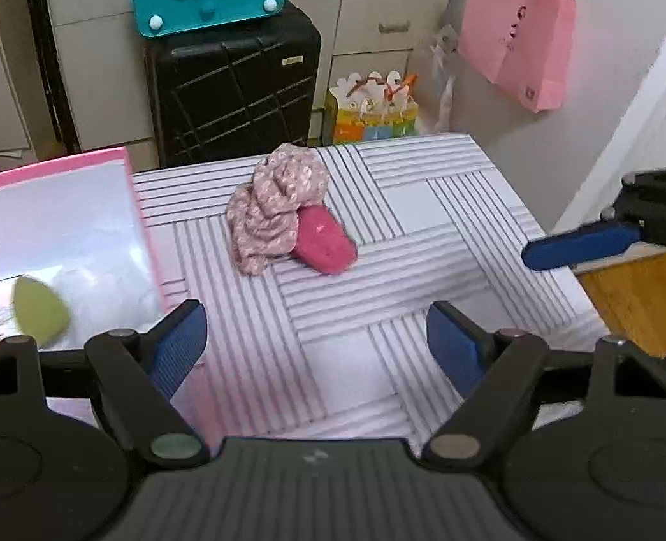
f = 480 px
- the red strawberry plush near [327, 241] distance from lens (metres): 0.36
- the floral pink cloth near [272, 213] depth (from camera) (metres): 0.34
- the pink bag near [517, 41] camera range (metres): 0.89
- the striped table near [370, 364] depth value (metres): 0.35
- measured depth of the black suitcase near [237, 84] (metres): 0.88
- depth reading for the pink box near [1, 181] (metres): 0.26
